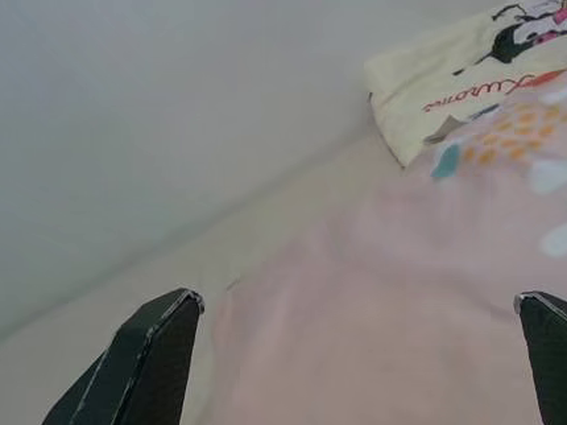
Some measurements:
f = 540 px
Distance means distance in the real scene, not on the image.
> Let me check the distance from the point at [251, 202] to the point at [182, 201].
11.5 centimeters.
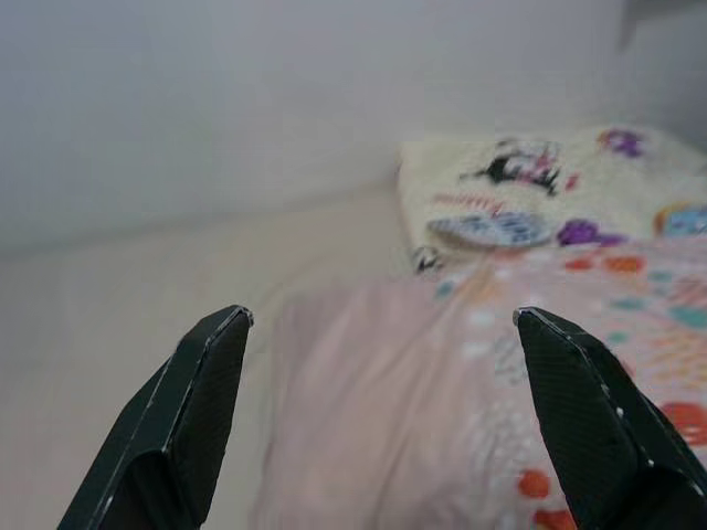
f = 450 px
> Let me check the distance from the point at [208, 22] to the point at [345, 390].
75.5 centimeters.
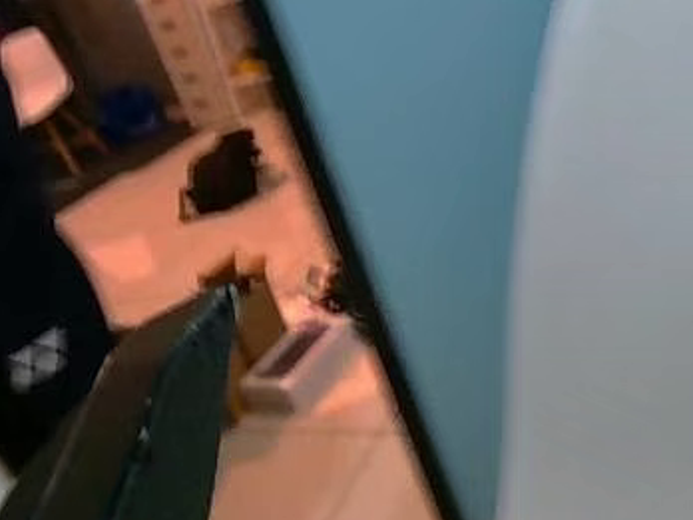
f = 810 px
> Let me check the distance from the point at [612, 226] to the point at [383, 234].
16.3 centimeters.
